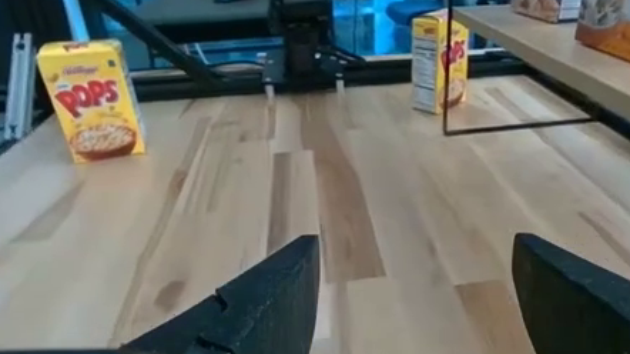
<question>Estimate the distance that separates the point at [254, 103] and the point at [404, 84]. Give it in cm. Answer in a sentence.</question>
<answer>The straight-line distance between the point at [254, 103] and the point at [404, 84] is 23.6 cm.</answer>
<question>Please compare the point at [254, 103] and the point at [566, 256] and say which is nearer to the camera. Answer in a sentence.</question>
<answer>Checking the point at [254, 103] against the point at [566, 256], the one with less depth is the point at [566, 256].</answer>
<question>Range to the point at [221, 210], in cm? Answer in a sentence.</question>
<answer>From the lens, the point at [221, 210] is about 43.9 cm away.</answer>
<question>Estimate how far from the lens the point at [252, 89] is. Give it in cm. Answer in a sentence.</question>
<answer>Seen from the camera, the point at [252, 89] lies at a depth of 73.6 cm.</answer>
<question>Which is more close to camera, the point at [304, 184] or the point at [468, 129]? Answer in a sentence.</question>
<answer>Measured from the camera, the closer of the point at [304, 184] and the point at [468, 129] is the point at [304, 184].</answer>
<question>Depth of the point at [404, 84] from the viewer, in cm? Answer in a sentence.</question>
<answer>The point at [404, 84] sits 72.7 cm from the camera.</answer>
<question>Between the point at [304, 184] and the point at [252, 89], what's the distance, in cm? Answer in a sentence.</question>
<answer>Taking depth into account, the point at [304, 184] and the point at [252, 89] are 31.7 cm apart.</answer>
